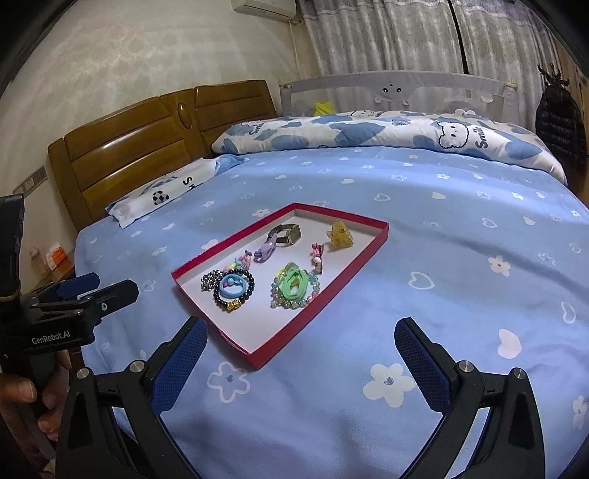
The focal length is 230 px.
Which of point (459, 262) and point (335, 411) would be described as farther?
point (459, 262)

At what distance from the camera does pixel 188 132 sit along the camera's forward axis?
115.6 cm

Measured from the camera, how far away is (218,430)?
0.458 feet

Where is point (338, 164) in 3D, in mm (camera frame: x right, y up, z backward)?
(137, 308, -746)

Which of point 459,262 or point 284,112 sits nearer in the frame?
point 459,262

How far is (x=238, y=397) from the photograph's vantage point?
0.551ft

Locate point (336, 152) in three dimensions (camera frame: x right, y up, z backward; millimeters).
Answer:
(161, 431, -901)

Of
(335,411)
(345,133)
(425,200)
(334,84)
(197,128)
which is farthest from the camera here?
(334,84)

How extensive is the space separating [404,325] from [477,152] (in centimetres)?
104.5

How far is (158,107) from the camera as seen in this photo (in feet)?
3.13

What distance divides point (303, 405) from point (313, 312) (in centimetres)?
10.1

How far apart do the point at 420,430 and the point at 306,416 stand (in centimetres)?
9.3

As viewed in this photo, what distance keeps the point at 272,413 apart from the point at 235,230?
382mm

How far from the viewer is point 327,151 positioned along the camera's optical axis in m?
0.93

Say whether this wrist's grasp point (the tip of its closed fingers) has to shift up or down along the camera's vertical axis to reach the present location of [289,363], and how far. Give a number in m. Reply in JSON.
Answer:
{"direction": "down", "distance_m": 0.069}

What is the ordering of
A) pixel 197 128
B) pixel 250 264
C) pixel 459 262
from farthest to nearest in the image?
pixel 197 128 > pixel 250 264 > pixel 459 262

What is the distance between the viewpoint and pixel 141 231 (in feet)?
1.92

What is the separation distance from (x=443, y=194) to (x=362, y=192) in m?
0.20

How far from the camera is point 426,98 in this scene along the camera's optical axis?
3.586ft

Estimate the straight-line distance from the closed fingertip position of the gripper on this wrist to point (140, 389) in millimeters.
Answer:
95

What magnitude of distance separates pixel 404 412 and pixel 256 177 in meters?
0.82

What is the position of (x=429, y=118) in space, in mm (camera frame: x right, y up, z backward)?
(654, 671, -854)

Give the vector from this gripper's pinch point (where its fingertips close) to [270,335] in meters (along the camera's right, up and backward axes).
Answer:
(-0.032, -0.053, -0.101)

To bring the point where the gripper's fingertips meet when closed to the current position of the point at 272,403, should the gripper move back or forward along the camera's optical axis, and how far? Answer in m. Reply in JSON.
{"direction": "forward", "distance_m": 0.032}

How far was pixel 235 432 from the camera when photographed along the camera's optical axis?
0.452ft

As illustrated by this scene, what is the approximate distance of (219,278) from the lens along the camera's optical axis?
315 millimetres

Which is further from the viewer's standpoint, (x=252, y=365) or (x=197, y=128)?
(x=197, y=128)
